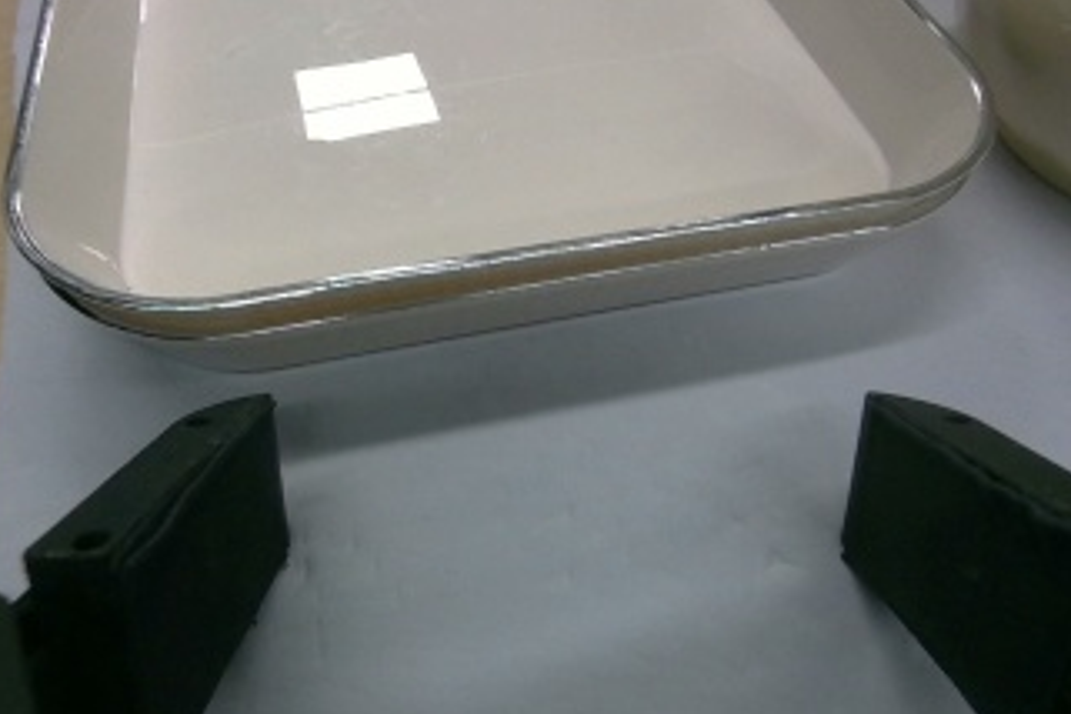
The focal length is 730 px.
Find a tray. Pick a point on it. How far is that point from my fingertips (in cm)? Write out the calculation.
Where the fingertips would meet: pixel (572, 432), depth ≈ 11.4 cm
Tray: pixel (335, 171), depth ≈ 13.3 cm
Forward = object depth − fingertip depth = 13.3 − 11.4 = 1.9 cm
Right of the fingertips ≈ -4.2 cm
Down from the fingertips ≈ -4.7 cm
Straight-line distance = √(forward² + right² + down²) = √(1.9² + (-4.2)² + (-4.7)²) = 6.6 cm
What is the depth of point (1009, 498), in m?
0.065
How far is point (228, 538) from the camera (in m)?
0.075
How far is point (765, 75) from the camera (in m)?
0.148
